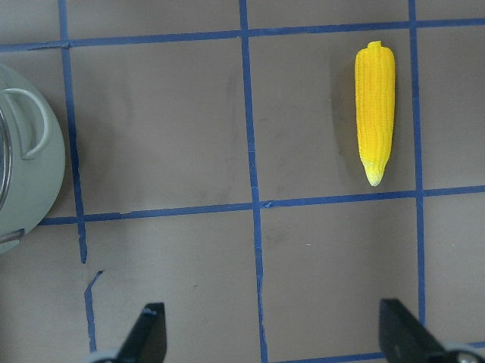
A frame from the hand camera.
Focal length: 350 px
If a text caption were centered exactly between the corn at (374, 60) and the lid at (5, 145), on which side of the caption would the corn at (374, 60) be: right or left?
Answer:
right
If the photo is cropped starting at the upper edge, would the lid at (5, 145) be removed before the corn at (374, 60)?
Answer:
no
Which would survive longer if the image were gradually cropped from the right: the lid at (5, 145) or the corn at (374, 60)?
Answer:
the lid
